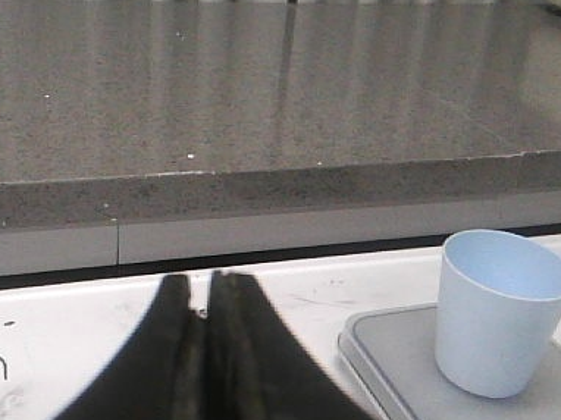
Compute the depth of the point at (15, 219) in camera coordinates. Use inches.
21.5

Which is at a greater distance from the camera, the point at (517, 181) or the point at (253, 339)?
point at (517, 181)

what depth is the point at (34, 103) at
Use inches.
26.7

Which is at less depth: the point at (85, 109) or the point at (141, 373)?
point at (141, 373)

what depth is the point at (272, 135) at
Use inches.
26.2

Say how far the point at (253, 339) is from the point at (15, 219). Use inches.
19.3

